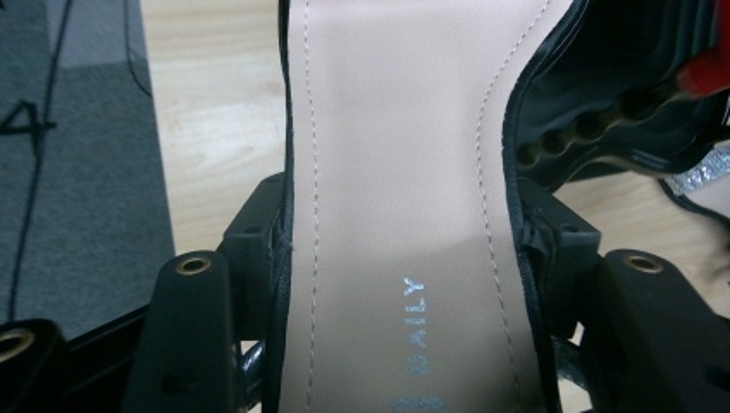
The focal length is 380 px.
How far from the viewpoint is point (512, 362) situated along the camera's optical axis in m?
0.07

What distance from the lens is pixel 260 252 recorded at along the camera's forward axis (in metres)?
0.07

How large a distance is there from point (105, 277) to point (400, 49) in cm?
112.2

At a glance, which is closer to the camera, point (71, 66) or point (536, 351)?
point (536, 351)

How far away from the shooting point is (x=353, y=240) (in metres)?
0.08

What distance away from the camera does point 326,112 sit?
0.09m

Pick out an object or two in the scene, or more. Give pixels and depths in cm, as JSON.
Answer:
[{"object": "beige insole", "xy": [396, 172], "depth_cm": 8.5}]

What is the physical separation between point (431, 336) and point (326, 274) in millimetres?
25

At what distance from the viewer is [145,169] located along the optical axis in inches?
39.57

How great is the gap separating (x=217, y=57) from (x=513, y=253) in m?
0.42

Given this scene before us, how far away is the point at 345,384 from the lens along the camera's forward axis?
2.82 inches

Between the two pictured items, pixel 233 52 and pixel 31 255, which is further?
pixel 31 255

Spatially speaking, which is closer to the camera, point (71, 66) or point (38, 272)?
point (38, 272)

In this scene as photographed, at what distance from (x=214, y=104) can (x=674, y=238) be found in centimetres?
57.4

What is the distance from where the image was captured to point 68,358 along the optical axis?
0.06 metres

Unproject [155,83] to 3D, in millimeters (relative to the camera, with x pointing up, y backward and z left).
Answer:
(131, -393, 222)

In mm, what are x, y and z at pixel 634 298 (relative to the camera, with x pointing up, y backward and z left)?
(-15, -60, -44)

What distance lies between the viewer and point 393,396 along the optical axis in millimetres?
71
